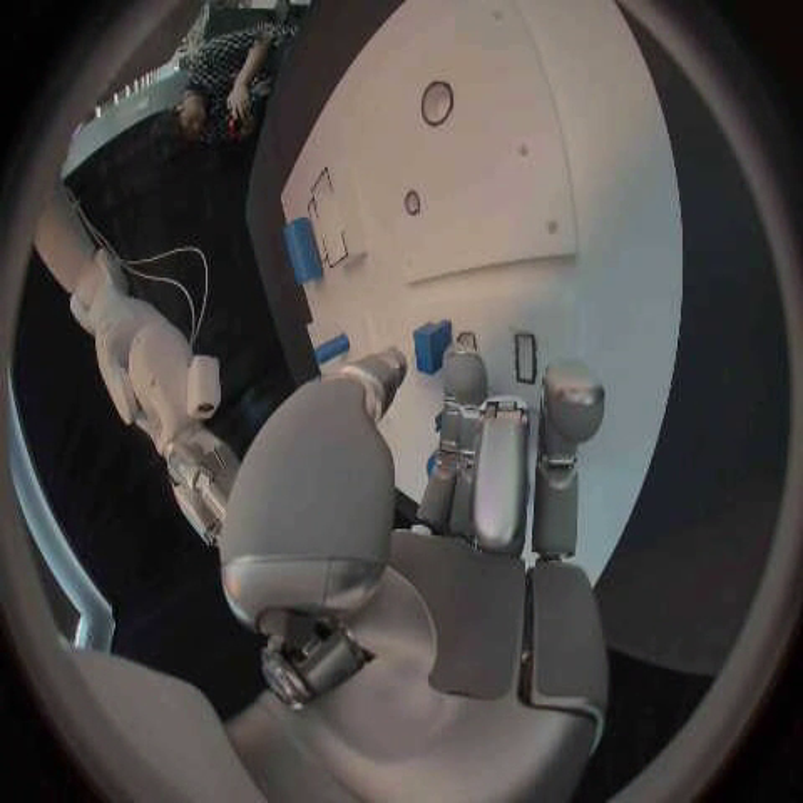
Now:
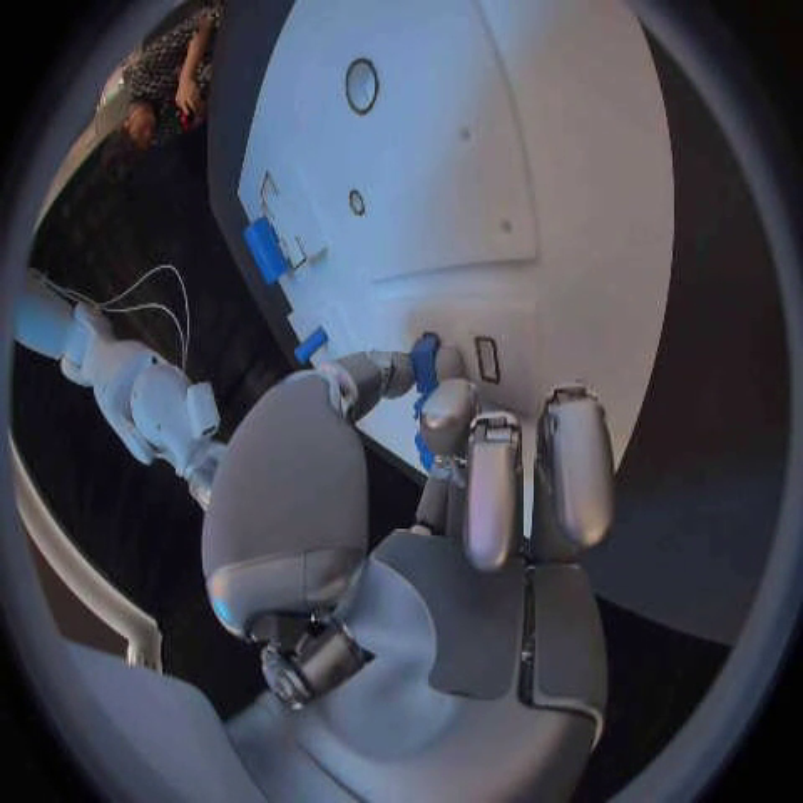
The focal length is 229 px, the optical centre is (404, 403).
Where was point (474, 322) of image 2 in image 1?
[513, 319]
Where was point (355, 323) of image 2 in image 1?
[382, 330]
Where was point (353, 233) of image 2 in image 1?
[401, 233]
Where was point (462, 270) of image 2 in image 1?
[506, 269]
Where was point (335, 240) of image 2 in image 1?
[378, 242]
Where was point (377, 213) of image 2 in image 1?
[431, 213]
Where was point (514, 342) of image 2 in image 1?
[551, 339]
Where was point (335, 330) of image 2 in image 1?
[357, 334]
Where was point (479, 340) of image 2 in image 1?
[519, 336]
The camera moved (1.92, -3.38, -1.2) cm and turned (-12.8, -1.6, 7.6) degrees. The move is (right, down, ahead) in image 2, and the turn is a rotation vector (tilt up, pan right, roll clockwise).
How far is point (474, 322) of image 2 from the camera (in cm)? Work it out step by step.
Match in image 1: (513, 319)
Lens distortion: too large to triangulate
Estimated depth ≈ 11.1 cm
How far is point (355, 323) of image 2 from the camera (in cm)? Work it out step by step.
Match in image 1: (382, 330)
Lens distortion: too large to triangulate
Estimated depth ≈ 18.8 cm
